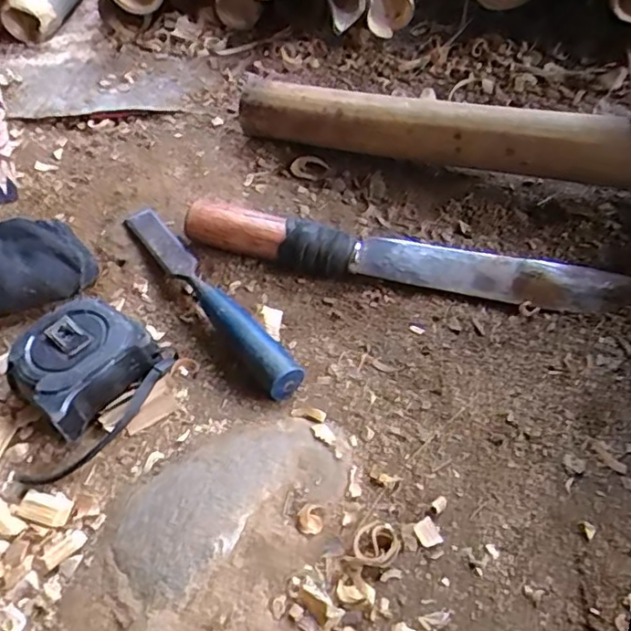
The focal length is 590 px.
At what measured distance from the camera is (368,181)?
52.8cm

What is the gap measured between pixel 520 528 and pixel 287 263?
0.25 metres

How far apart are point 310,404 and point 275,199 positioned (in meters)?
0.21

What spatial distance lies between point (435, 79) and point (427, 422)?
1.301 ft

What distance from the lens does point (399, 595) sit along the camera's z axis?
320 mm

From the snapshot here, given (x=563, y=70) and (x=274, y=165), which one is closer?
(x=274, y=165)

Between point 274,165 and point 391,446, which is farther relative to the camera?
point 274,165

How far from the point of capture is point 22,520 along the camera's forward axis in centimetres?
35.9

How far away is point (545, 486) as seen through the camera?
0.35 metres

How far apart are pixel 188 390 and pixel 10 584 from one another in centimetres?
14.8

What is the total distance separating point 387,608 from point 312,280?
0.24 metres

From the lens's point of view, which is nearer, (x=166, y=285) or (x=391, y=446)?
(x=391, y=446)

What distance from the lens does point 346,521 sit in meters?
0.34

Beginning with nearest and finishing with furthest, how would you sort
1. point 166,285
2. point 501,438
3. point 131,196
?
1. point 501,438
2. point 166,285
3. point 131,196

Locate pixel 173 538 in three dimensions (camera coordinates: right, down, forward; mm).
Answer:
(-76, 120, 323)

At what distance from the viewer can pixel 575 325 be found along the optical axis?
16.71 inches

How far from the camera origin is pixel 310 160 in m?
0.54

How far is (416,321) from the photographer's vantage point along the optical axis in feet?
1.42

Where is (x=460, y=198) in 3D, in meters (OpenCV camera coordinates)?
(0.127, -0.102, 0.506)

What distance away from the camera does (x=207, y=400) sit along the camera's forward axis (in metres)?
0.40

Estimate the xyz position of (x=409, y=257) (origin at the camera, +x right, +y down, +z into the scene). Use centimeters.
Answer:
(7.3, -4.6, 45.4)

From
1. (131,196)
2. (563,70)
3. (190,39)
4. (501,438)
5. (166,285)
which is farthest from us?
(190,39)

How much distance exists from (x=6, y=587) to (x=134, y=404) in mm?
123
